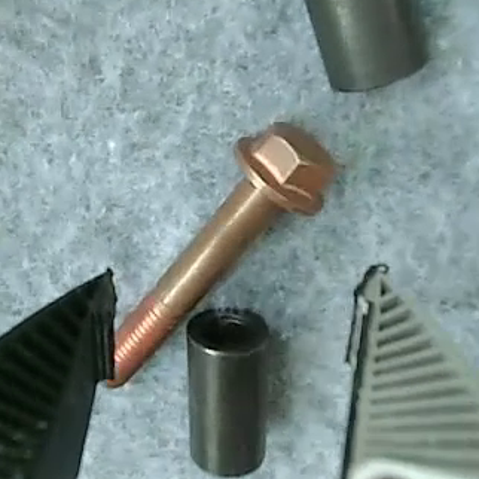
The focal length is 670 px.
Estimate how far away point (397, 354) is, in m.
0.099
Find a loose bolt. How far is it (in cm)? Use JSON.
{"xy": [222, 241], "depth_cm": 13.8}
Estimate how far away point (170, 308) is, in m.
0.147
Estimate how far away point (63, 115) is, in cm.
14.1
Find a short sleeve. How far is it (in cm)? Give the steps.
Position in the image: (228, 390)
Opposite edges: (228, 307), (228, 476)
Size in pixels = 476 - 307 = 169 px
True size ~ 3.8 cm
Distance from the camera = focal length * true size / size in pixels = 670 * 3.8 / 169 = 15.1 cm
